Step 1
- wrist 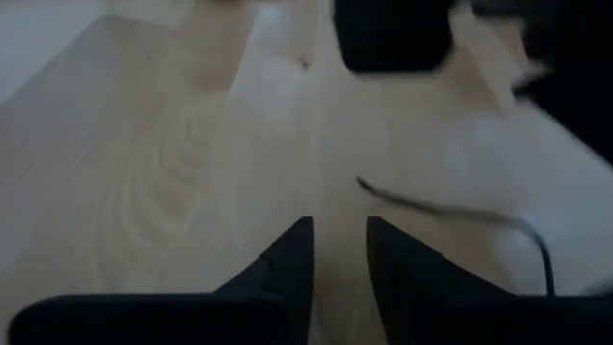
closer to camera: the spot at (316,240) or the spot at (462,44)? Pretty sure it's the spot at (316,240).
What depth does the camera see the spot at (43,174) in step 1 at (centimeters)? Roughly 11.5 centimetres.
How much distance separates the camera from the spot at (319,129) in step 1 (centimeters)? Approximately 15.9 centimetres.
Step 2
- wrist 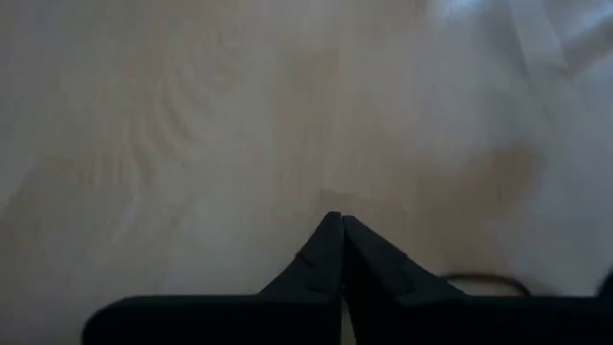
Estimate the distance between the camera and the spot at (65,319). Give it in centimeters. It's about 7.7 centimetres away.
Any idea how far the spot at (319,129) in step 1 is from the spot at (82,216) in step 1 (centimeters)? Around 10.4 centimetres, point to point.
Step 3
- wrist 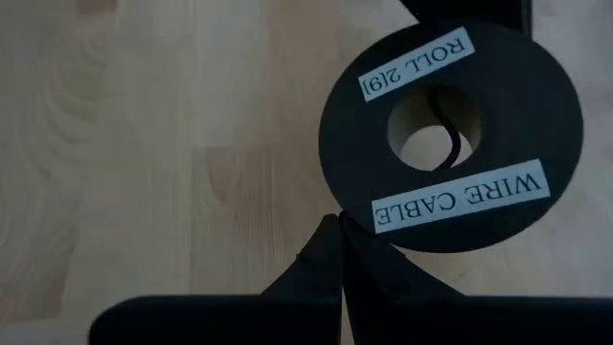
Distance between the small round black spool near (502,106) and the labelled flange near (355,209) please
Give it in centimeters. That's roughly 5.0 centimetres.
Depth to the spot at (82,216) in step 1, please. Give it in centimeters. I'd estimate 10.8 centimetres.
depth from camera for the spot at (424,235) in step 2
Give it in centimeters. Roughly 11.7 centimetres.
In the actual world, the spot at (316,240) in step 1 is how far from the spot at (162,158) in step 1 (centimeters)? Straight line: 7.1 centimetres.
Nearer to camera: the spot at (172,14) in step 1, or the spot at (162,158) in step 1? Should be the spot at (162,158) in step 1.
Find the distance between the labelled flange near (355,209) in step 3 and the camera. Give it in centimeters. The camera is 9.5 centimetres from the labelled flange near (355,209) in step 3.
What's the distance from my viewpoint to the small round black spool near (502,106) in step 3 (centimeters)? It's roughly 8.6 centimetres from the lens.
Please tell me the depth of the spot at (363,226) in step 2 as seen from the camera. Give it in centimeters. Around 9.4 centimetres.
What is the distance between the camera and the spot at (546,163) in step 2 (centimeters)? Its depth is about 15.3 centimetres.
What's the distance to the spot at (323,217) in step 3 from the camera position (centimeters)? 10.3 centimetres from the camera.
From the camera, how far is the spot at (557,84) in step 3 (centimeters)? I'd estimate 8.2 centimetres.
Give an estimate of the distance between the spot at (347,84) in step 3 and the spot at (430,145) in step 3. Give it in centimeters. Just about 8.8 centimetres.
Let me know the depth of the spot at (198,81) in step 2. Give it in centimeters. Looks like 11.6 centimetres.
